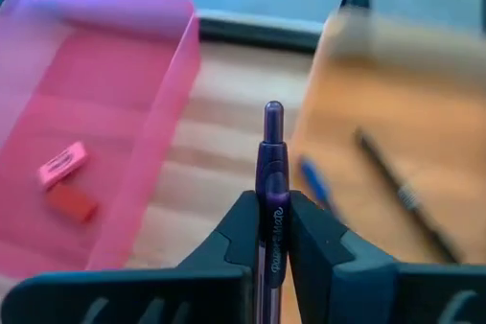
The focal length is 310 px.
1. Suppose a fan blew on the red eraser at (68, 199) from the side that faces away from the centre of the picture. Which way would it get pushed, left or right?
Right.
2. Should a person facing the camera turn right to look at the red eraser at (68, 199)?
Yes.
